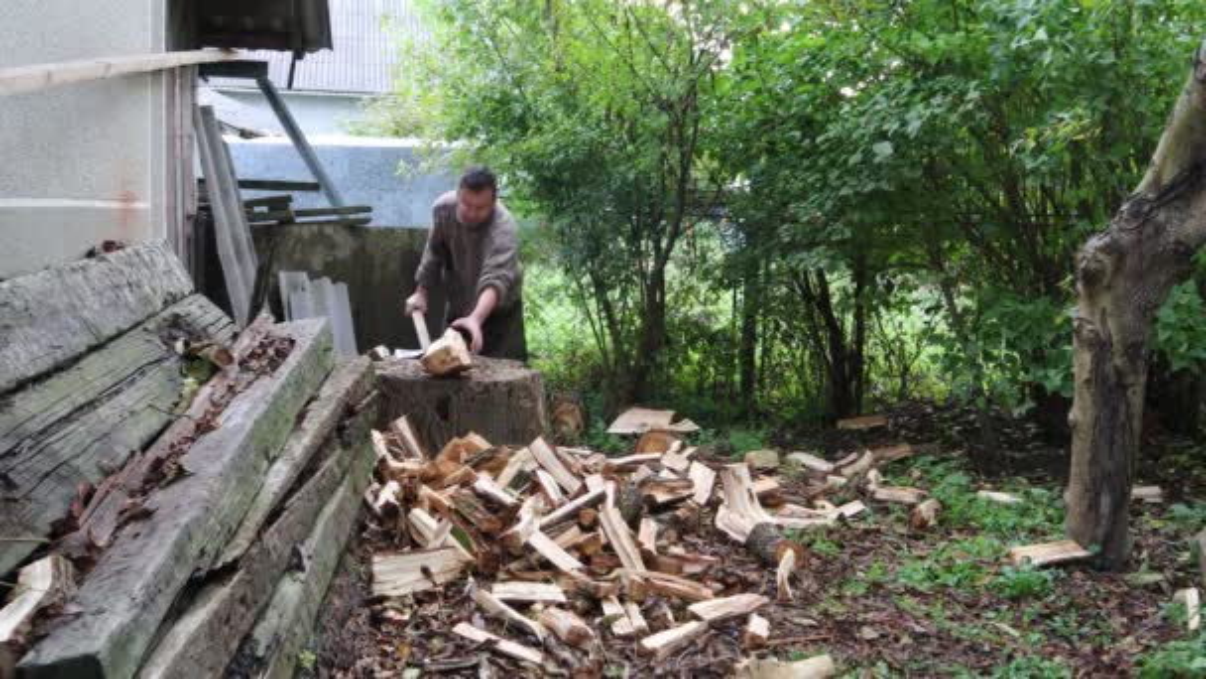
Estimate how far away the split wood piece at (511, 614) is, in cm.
404.3
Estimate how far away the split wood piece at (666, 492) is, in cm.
554.7
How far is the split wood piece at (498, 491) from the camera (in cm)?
485.5
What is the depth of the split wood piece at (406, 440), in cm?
578.1
